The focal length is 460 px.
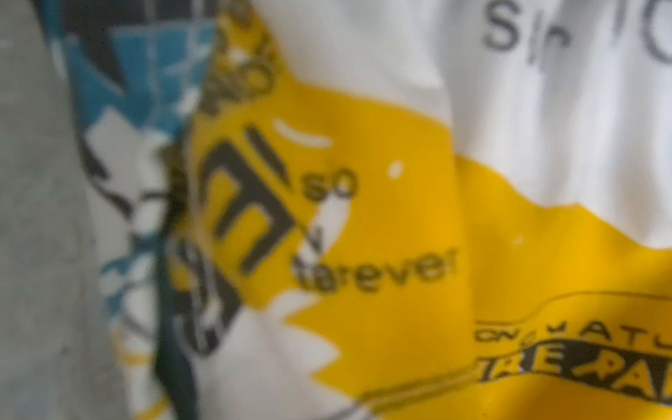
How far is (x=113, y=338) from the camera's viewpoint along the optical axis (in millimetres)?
84

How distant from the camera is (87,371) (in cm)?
8.7

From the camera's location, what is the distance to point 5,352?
85 mm

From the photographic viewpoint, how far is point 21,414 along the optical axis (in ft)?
0.286

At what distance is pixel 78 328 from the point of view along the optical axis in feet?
0.283

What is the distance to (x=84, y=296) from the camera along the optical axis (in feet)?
0.281

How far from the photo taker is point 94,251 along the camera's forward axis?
85mm
